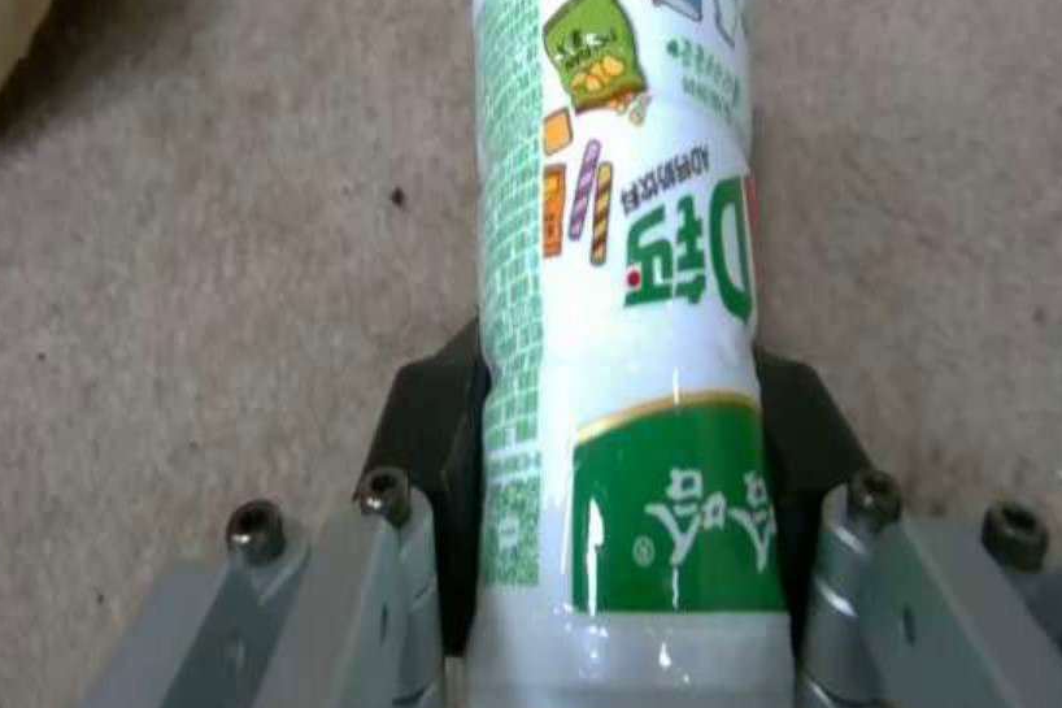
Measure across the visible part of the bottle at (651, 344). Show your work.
True span ≈ 4.4 cm
Endpoints: (483, 344), (753, 344)
Span in the image = 753 - 483 = 270 px
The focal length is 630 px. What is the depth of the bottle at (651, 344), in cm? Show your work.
Depth = focal length × true span / span in the image = 630 × 4.4 / 270 = 10.3 cm
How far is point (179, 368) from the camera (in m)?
0.137
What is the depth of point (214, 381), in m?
0.136
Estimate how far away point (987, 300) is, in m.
0.134
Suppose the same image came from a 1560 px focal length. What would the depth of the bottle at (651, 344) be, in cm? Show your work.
Depth = focal length × true span / span in the image = 1560 × 4.4 / 270 = 25.4 cm
